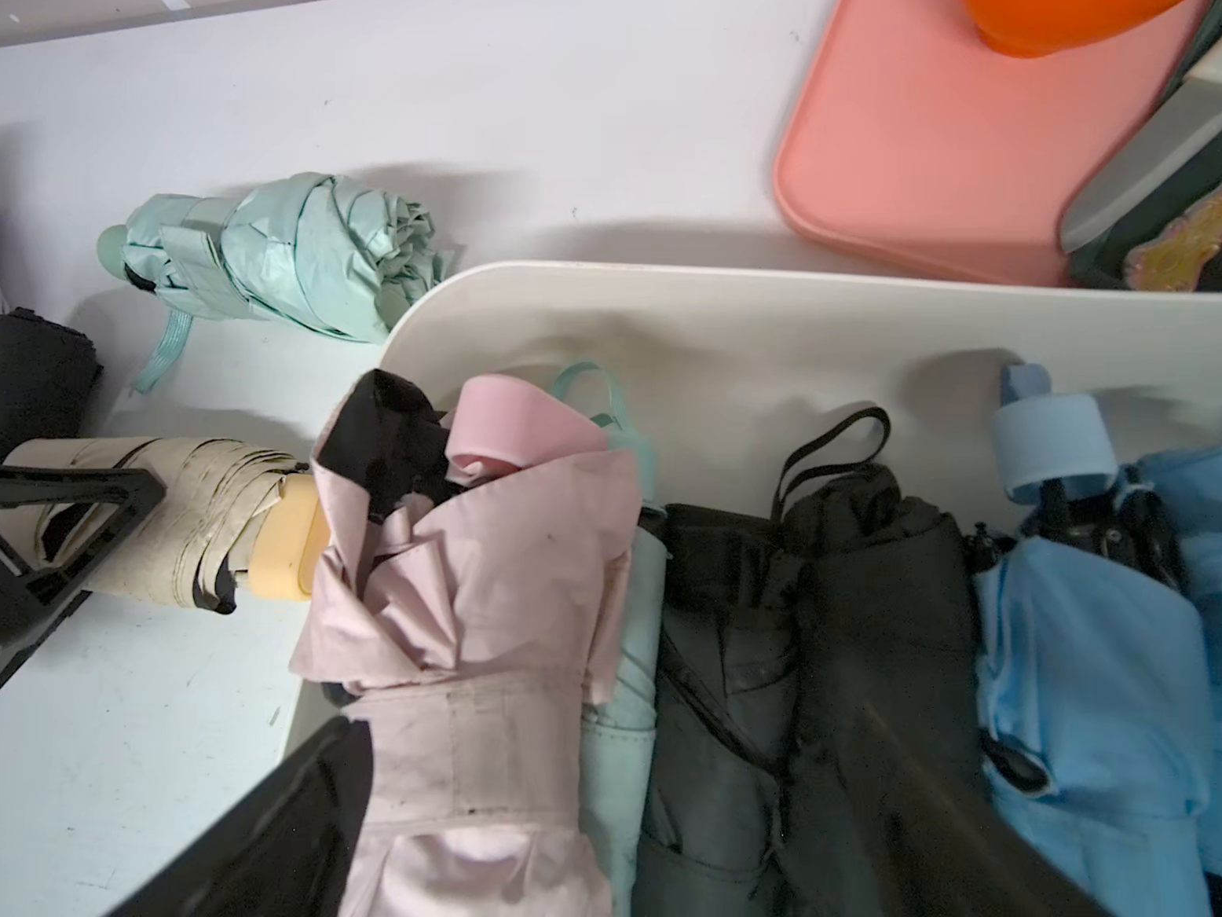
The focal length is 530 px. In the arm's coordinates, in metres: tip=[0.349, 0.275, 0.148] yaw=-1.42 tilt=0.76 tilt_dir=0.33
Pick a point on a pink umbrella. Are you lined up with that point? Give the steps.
Pink umbrella: pixel (484, 595)
Going straight down, the gripper lands at: (644, 686)
Error right in the image ≈ -0.036 m
Error up in the image ≈ 0.025 m
Image right, in the arm's axes = (cos(yaw), sin(yaw)) = (cos(-1.42), sin(-1.42)) = (0.150, -0.989)
Image up, in the arm's axes = (-sin(yaw), cos(yaw)) = (0.989, 0.150)
Move = error right · image right + error up · image up = -0.036 · (0.150, -0.989) + 0.025 · (0.989, 0.150) = (0.019, 0.039) m
Target = tip + move = (0.349, 0.275) + (0.019, 0.039) = (0.368, 0.314) m
Length of the move = √(0.019² + 0.039²) = 0.043 m
Lined up (within 0.02 m)? 0.043 ≥ 0.02, so no
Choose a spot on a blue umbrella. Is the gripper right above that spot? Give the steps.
Blue umbrella: pixel (1110, 669)
Going straight down, the gripper lands at: (644, 686)
Error right in the image ≈ 0.130 m
Error up in the image ≈ 0.008 m
Image right, in the arm's axes = (cos(yaw), sin(yaw)) = (cos(-1.42), sin(-1.42)) = (0.150, -0.989)
Image up, in the arm's axes = (-sin(yaw), cos(yaw)) = (0.989, 0.150)
Move = error right · image right + error up · image up = 0.130 · (0.150, -0.989) + 0.008 · (0.989, 0.150) = (0.027, -0.127) m
Target = tip + move = (0.349, 0.275) + (0.027, -0.127) = (0.376, 0.148) m
Length of the move = √(0.027² + (-0.127)²) = 0.130 m
Lined up (within 0.02 m)? 0.130 ≥ 0.02, so no
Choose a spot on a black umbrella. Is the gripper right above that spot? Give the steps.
Black umbrella: pixel (828, 629)
Going straight down, the gripper lands at: (644, 686)
Error right in the image ≈ 0.057 m
Error up in the image ≈ 0.017 m
Image right, in the arm's axes = (cos(yaw), sin(yaw)) = (cos(-1.42), sin(-1.42)) = (0.150, -0.989)
Image up, in the arm's axes = (-sin(yaw), cos(yaw)) = (0.989, 0.150)
Move = error right · image right + error up · image up = 0.057 · (0.150, -0.989) + 0.017 · (0.989, 0.150) = (0.025, -0.054) m
Target = tip + move = (0.349, 0.275) + (0.025, -0.054) = (0.374, 0.221) m
Length of the move = √(0.025² + (-0.054)²) = 0.060 m
Lined up (within 0.02 m)? 0.060 ≥ 0.02, so no
